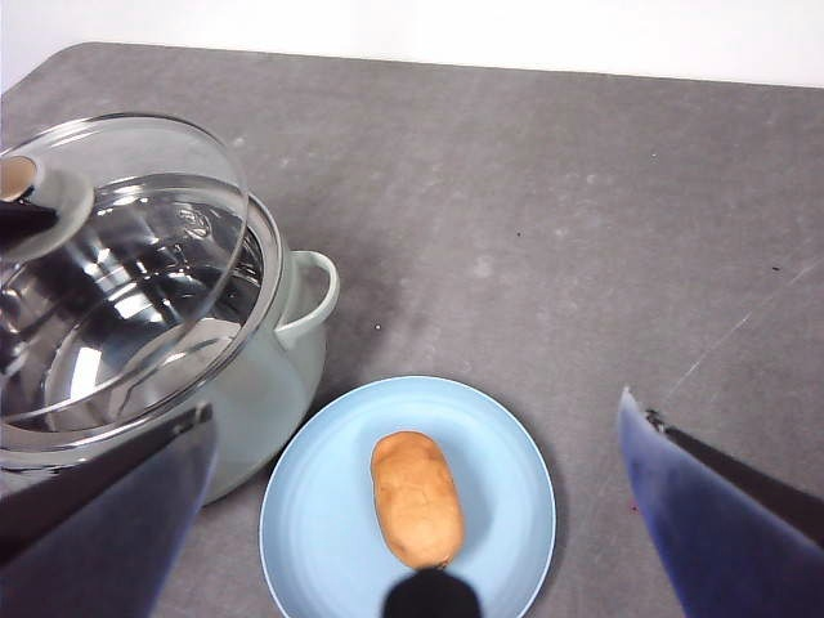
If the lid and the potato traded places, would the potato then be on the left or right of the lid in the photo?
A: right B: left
B
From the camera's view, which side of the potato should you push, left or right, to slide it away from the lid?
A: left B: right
A
